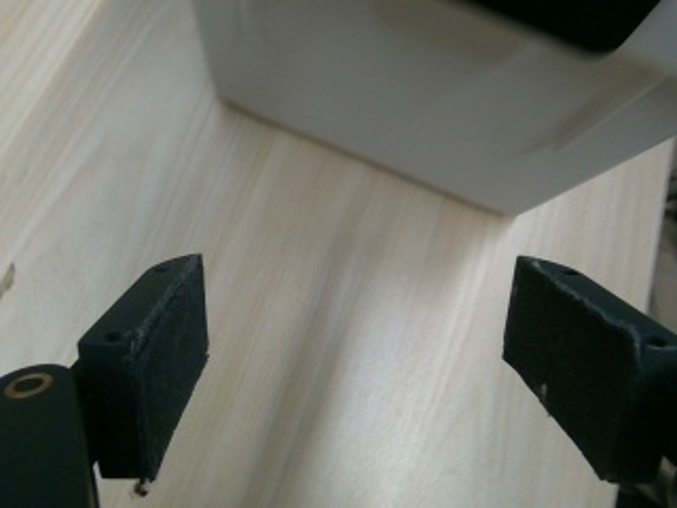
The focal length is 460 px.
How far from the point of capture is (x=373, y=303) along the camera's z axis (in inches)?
7.70

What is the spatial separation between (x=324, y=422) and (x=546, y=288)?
11.9 centimetres

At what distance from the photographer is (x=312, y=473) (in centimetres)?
17.6

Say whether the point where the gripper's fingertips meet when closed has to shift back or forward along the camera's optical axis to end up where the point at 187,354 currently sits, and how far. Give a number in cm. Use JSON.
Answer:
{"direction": "back", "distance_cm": 2.8}

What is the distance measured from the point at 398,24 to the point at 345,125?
0.203 ft

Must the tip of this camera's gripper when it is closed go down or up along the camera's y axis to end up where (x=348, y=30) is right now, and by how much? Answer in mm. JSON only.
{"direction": "up", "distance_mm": 72}

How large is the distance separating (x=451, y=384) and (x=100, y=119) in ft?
0.623

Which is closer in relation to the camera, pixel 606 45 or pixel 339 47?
pixel 606 45

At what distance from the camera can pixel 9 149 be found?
18.7cm

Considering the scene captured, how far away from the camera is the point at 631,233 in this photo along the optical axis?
228 mm

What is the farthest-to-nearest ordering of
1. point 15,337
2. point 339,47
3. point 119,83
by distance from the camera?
point 119,83, point 15,337, point 339,47

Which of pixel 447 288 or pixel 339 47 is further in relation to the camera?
pixel 447 288

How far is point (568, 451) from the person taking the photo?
0.195 meters

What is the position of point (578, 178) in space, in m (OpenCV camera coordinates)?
(0.084, -0.026, 0.164)

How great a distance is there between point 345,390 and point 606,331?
12.6cm

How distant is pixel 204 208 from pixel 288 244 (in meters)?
0.039

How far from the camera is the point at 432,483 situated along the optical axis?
0.600 feet

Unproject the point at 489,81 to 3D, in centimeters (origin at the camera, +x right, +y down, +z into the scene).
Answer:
(4.4, -5.0, 13.4)

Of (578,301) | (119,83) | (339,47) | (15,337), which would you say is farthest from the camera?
(119,83)

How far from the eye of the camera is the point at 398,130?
0.174 m

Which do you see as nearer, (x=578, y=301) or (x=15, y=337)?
(x=578, y=301)

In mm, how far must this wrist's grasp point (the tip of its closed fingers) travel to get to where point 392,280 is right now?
88

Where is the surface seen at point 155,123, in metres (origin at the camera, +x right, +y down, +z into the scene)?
(-0.081, -0.058, 0.199)

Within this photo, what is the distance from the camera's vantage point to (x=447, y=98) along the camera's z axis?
14.8cm

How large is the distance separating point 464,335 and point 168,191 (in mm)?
141

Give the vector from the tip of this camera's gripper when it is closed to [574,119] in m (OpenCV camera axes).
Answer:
(0.064, -0.046, 0.024)

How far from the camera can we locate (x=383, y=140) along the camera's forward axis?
0.607 feet
